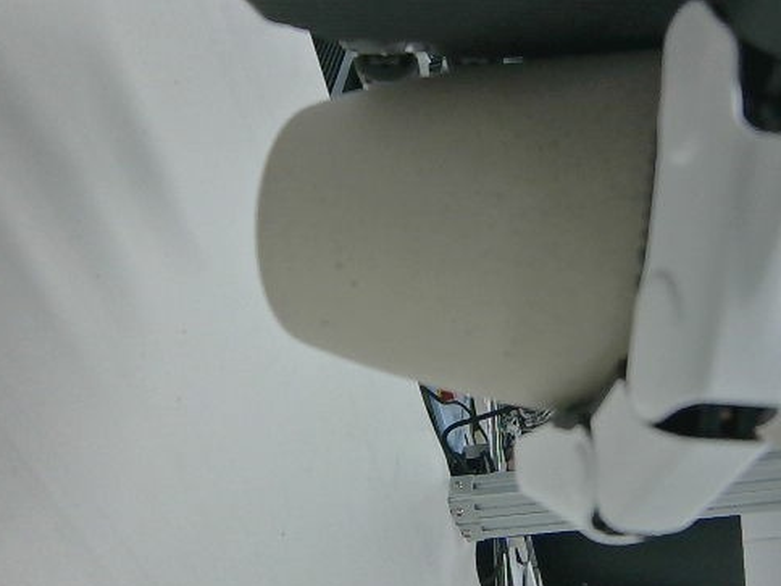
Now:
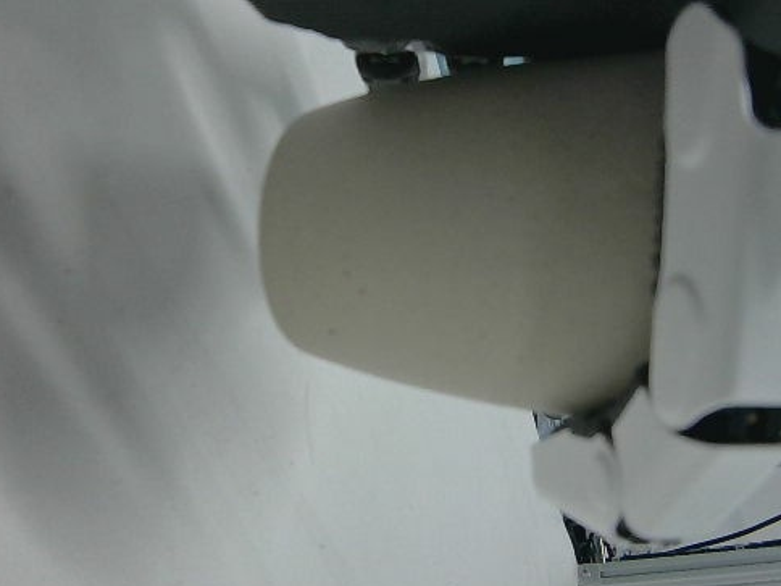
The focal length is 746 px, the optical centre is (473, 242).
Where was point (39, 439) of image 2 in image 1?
out of view
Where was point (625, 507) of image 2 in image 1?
on the gripper
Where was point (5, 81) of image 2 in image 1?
out of view
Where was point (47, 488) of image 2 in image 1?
out of view
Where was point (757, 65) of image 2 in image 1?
on the gripper
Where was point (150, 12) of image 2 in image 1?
out of view
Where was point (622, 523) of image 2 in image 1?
on the gripper
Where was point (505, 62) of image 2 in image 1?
moved
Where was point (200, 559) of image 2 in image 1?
out of view
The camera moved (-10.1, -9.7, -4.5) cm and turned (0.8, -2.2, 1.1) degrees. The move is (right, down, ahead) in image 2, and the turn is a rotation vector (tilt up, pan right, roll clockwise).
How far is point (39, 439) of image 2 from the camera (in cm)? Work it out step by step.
In image 1: out of view, so can't triangulate
Depth: about 13.3 cm
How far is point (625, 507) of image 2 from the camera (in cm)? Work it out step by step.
In image 1: it moves with the camera, so can't triangulate
Depth: about 10.0 cm
